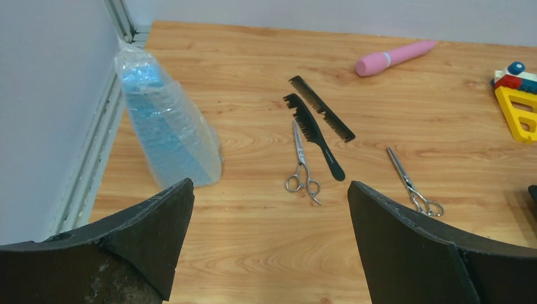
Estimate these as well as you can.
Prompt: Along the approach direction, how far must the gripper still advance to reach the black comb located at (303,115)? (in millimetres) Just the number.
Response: 313

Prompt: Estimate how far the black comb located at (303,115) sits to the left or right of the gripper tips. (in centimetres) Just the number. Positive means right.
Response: 5.8

